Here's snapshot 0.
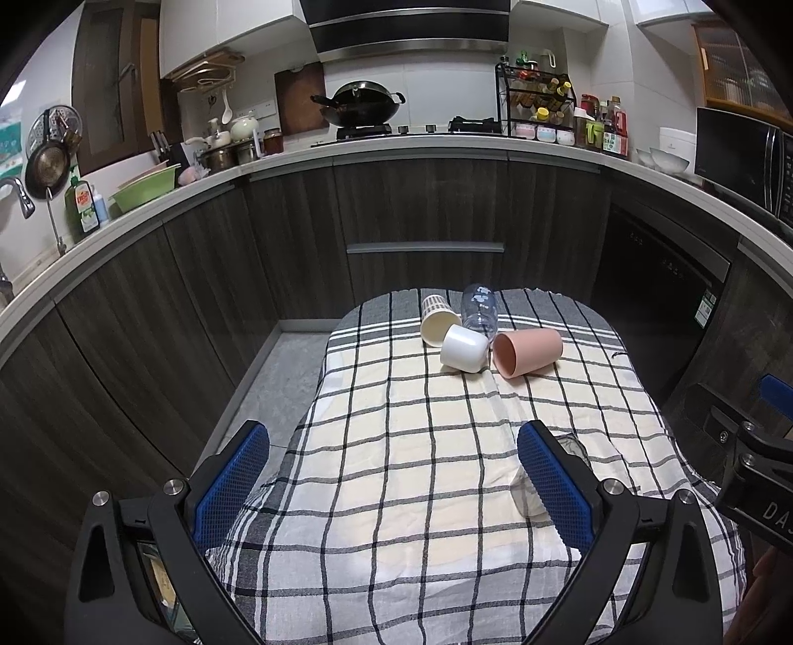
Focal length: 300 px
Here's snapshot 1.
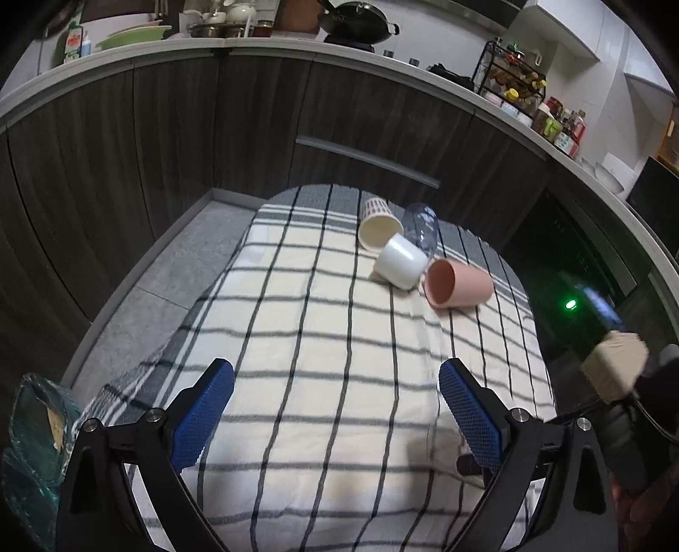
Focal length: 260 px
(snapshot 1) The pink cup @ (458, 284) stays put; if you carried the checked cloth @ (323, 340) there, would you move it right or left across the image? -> right
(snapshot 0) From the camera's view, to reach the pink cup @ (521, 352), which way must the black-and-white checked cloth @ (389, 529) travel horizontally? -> right
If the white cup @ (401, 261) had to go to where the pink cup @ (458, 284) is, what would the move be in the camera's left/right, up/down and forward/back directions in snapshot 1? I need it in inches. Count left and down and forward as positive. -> [-3, +1, -1]
